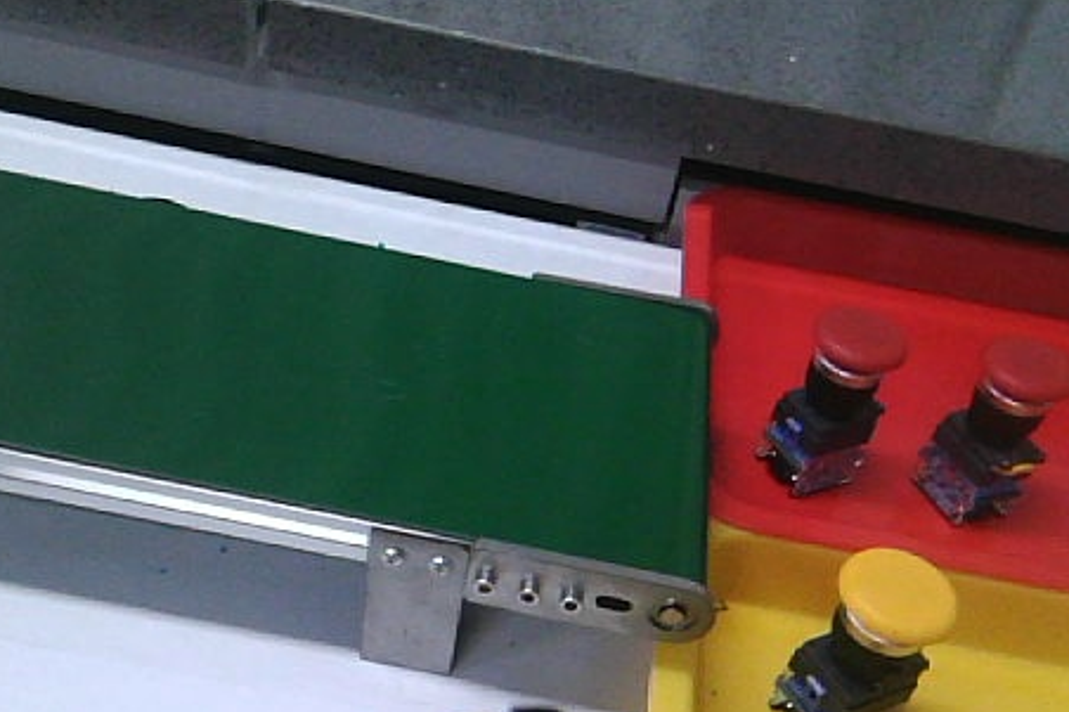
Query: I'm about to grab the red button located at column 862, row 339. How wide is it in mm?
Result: 36 mm
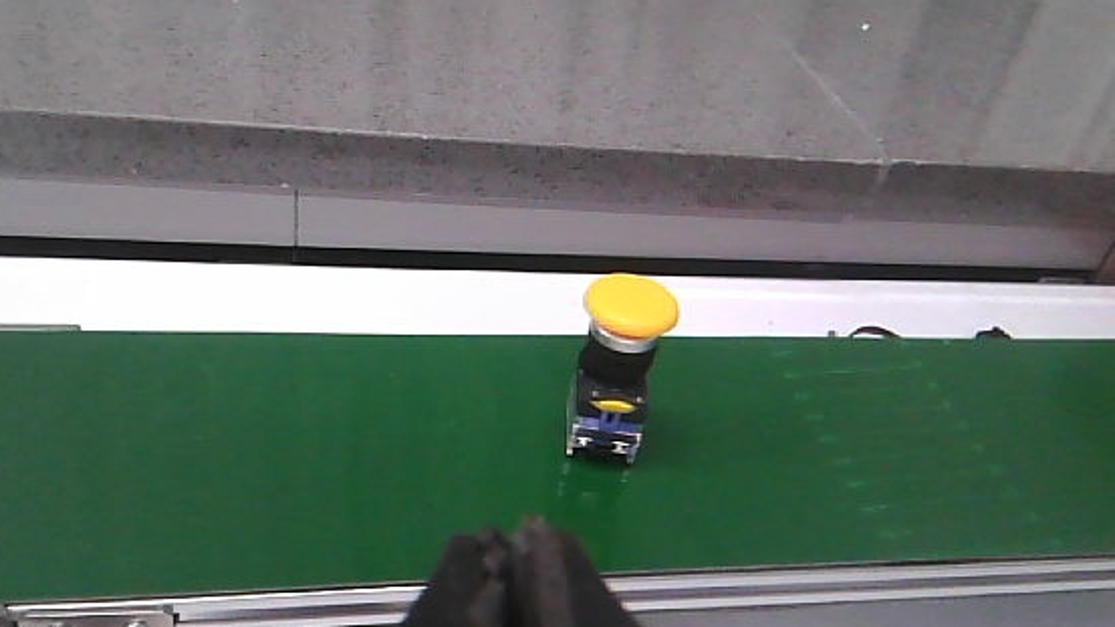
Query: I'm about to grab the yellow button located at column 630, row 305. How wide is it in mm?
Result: 35 mm
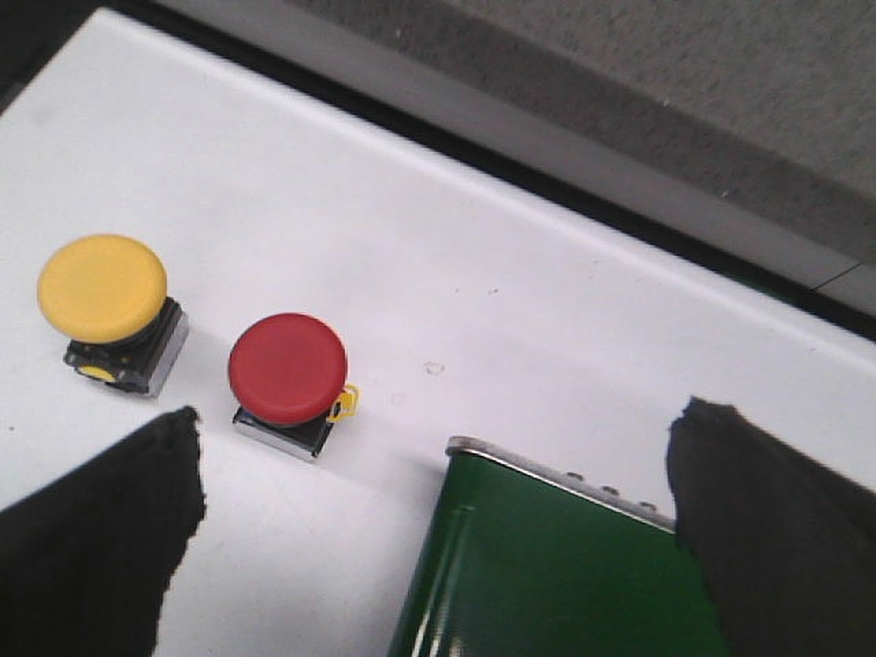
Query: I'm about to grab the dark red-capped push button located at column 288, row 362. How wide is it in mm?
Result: 38 mm
